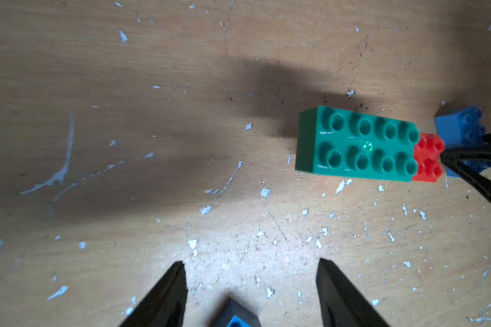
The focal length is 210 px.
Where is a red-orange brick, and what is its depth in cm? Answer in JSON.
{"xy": [427, 158], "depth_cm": 14.4}
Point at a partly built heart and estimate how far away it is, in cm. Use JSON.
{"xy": [371, 149], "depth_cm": 11.7}
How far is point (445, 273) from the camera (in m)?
0.231
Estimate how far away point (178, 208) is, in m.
0.159
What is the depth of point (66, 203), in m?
0.141
